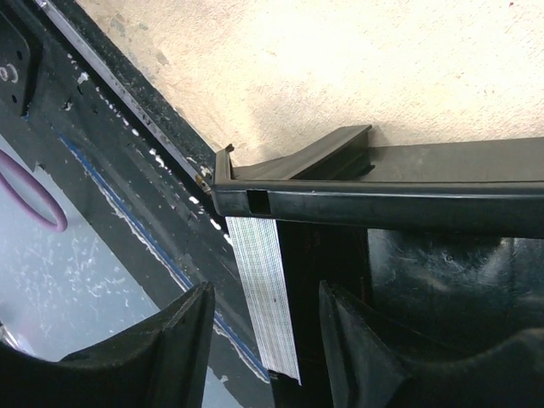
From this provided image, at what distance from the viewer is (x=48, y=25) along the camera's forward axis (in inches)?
9.46

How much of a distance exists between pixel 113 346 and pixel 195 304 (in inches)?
1.35

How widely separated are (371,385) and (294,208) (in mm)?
44

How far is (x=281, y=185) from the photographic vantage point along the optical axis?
0.316ft

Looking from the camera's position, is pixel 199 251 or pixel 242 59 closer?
pixel 242 59

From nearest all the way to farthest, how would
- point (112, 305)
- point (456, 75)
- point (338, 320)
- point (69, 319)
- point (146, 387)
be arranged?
point (146, 387) → point (338, 320) → point (456, 75) → point (112, 305) → point (69, 319)

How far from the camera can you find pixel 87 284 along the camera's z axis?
1.133 ft

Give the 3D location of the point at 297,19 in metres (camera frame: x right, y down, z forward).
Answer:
(0.011, -0.078, 0.156)

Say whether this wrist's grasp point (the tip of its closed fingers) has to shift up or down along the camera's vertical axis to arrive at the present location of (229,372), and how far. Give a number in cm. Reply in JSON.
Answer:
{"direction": "down", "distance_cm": 8.9}

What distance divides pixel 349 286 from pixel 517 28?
11.2 cm

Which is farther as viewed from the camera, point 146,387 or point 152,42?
point 152,42

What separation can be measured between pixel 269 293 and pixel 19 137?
28.8 centimetres

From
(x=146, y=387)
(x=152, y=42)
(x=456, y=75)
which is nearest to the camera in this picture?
(x=146, y=387)

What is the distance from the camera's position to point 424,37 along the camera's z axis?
5.29 inches

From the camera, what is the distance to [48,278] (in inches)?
15.40

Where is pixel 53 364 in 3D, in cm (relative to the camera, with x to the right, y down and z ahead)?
(-2.6, 1.9, 4.3)

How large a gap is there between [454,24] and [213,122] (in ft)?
0.40

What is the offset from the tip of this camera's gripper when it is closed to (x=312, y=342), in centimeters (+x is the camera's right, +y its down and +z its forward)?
(1.9, 1.8, 0.1)

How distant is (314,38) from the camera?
0.16 m

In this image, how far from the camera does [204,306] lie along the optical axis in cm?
12.3

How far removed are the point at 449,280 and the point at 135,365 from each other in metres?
0.14

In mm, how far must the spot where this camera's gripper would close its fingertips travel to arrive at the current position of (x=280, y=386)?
40

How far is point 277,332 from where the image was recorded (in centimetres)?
14.8

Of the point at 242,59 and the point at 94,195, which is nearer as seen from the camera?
the point at 242,59

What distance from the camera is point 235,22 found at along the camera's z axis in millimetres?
172

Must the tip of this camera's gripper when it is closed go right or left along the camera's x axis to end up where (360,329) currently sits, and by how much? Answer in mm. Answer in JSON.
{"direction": "right", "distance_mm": 24}

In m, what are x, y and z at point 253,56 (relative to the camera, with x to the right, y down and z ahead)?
(-0.009, -0.069, 0.174)
